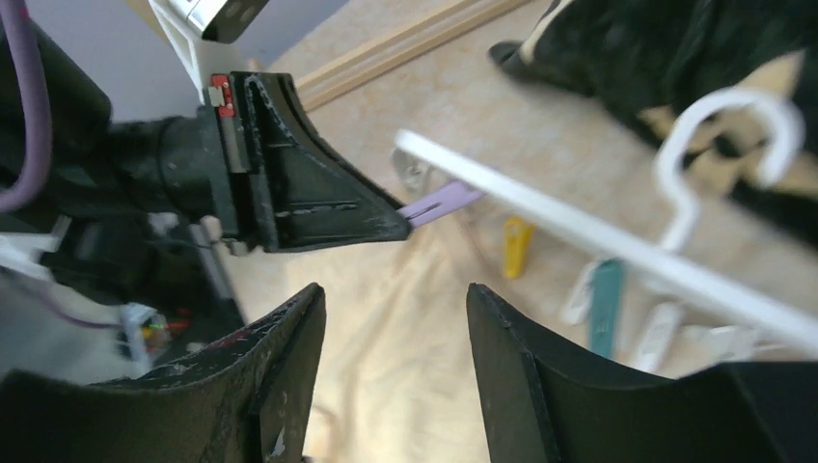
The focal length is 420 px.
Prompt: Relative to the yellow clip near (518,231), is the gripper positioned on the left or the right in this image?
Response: left

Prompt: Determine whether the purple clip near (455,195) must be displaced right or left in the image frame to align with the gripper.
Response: left

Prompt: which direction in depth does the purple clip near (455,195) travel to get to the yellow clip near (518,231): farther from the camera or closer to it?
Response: farther

